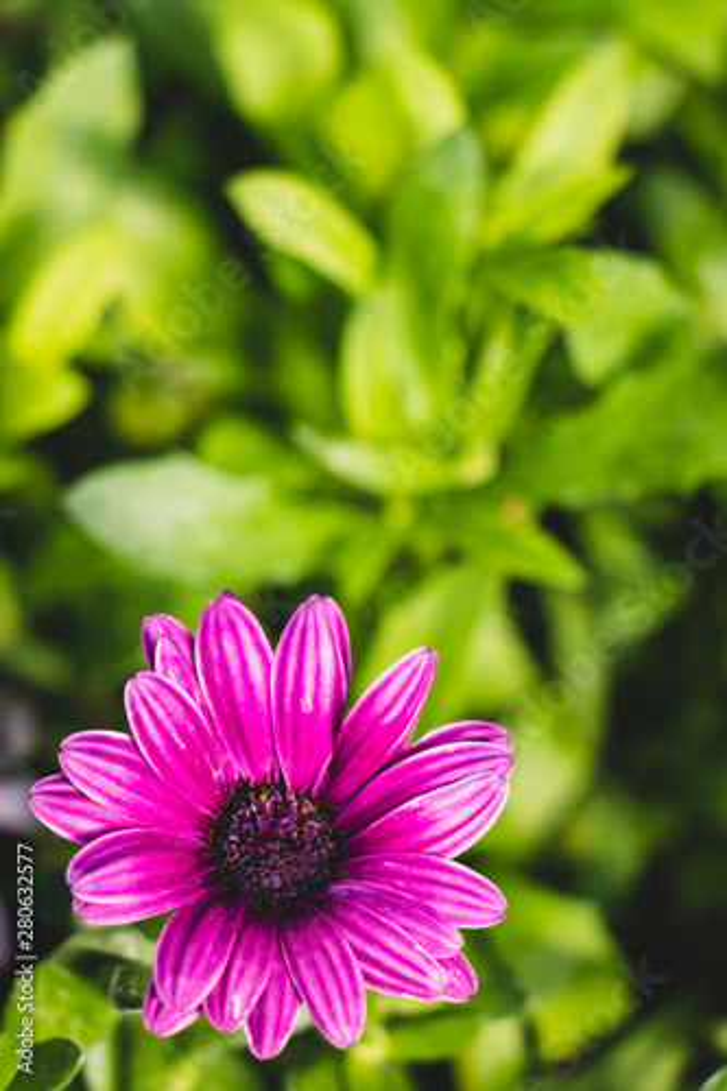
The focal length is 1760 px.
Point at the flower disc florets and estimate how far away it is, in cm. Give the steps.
Location: (271, 847)
Opposite edges: (236, 788), (300, 900)
Apparent span = √((300 − 236)² + (900 − 788)²) = 129 px
True span ≈ 1.6 cm
Distance from the camera = focal length × true span / apparent span = 1760 × 1.6 / 129 = 21.8 cm
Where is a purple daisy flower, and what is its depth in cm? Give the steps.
Location: (280, 828)
Opposite edges: (84, 732), (477, 985)
Apparent span = √((477 − 84)² + (985 − 732)²) = 467 px
True span ≈ 5.7 cm
Distance from the camera = focal length × true span / apparent span = 1760 × 5.7 / 467 = 21.5 cm
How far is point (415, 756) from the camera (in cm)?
21.7
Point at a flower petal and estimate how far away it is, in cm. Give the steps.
Location: (306, 694)
Opposite edges: (302, 790), (311, 598)
Apparent span = √((311 − 302)² + (790 − 598)²) = 192 px
True span ≈ 2.4 cm
Distance from the camera = focal length × true span / apparent span = 1760 × 2.4 / 192 = 22.0 cm
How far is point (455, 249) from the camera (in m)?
0.337
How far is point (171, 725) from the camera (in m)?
0.213
